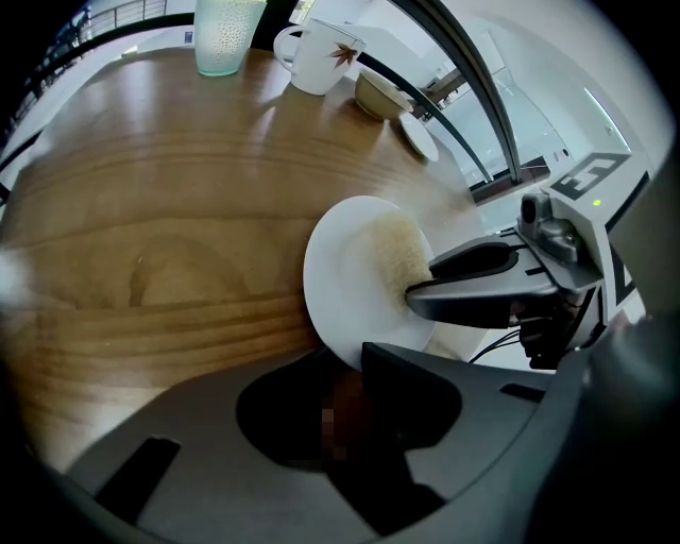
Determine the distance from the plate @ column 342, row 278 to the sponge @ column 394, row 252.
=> 4.9 cm
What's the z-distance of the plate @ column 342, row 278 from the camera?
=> 11.8 cm
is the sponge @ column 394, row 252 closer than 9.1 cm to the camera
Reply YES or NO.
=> NO
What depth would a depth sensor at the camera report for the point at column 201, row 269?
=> 7.6 cm
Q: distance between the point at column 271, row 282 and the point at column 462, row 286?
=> 12.5 cm
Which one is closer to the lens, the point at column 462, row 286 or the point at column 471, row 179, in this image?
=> The point at column 462, row 286
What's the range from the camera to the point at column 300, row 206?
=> 11.5 cm
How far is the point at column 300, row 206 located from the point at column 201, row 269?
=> 8.0 cm
